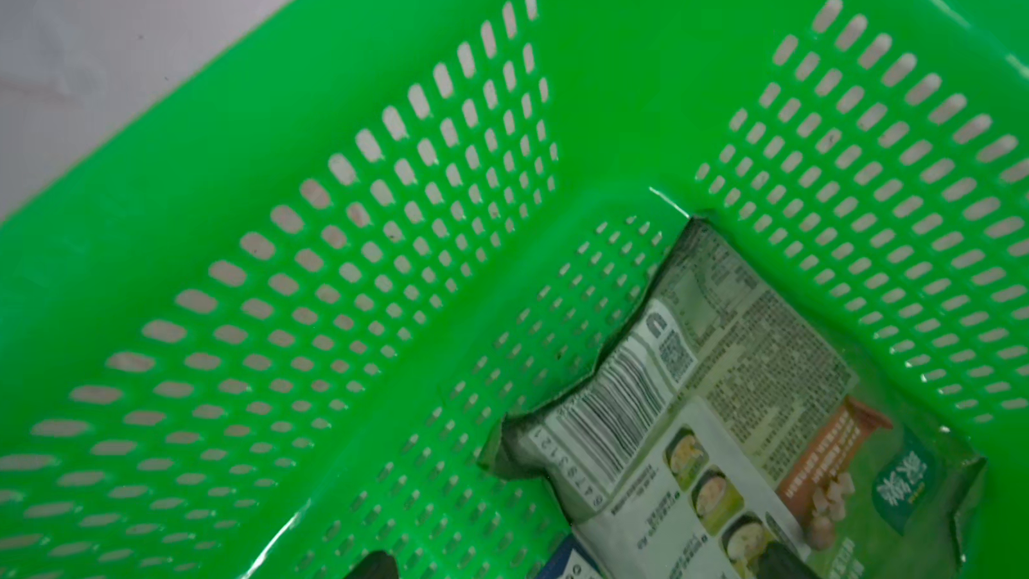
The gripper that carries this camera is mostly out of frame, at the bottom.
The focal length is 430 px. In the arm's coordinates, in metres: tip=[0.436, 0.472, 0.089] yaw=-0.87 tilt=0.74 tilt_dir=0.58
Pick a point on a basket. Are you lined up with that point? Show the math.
Basket: at (294, 213)
Spot straight below the gripper: (557, 528)
Gap right in the picture ≈ -0.067 m
Gap up in the picture ≈ 0.074 m
Picture right, in the arm's axes = (cos(yaw), sin(yaw)) = (cos(-0.87), sin(-0.87)) = (0.645, -0.764)
Picture up, in the arm's axes = (-sin(yaw), cos(yaw)) = (0.764, 0.645)
Move = gap right * picture right + gap up * picture up = -0.067 * (0.645, -0.764) + 0.074 * (0.764, 0.645) = (0.013, 0.099) m
Goal = tip + move = (0.436, 0.472) + (0.013, 0.099) = (0.449, 0.571) m
Distance to move = sqrt(0.013^2 + 0.099^2) = 0.100 m
Lined up (within 0.02 m)? 0.100 >= 0.02, so no
